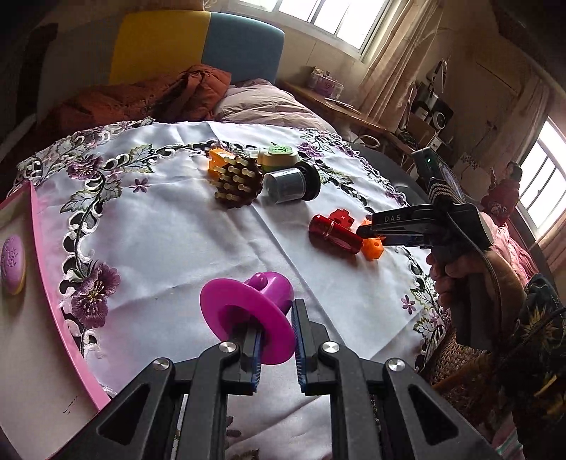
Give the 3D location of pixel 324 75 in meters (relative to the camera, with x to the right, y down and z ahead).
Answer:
(0.305, -1.136, 1.082)

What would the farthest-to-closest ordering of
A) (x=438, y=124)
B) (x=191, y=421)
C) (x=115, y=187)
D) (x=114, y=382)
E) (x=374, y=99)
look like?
(x=438, y=124) → (x=374, y=99) → (x=115, y=187) → (x=114, y=382) → (x=191, y=421)

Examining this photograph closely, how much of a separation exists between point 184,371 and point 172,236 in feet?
0.530

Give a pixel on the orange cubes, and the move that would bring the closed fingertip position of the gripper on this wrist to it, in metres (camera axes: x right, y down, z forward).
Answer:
(373, 248), offset (0.127, -0.033, 0.138)

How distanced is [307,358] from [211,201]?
0.221 meters

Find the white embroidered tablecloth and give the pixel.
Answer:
(170, 241)

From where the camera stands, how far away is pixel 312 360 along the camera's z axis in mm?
69

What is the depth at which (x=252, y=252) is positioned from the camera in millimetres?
221

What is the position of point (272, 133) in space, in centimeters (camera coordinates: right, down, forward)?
(-1.2, -25.4, 44.3)

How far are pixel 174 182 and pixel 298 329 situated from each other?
241 millimetres

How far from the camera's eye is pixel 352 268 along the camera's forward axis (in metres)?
0.257

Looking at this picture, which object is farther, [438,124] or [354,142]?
[438,124]

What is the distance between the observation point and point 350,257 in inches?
10.58

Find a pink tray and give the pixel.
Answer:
(29, 342)

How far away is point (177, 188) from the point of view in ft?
0.790

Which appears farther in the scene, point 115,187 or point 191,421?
point 115,187

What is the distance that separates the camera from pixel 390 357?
19.0cm

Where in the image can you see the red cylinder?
(334, 235)

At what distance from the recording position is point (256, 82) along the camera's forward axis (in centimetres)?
74.2

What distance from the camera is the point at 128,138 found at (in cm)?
27.5

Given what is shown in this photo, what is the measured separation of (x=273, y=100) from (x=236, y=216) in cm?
54.8
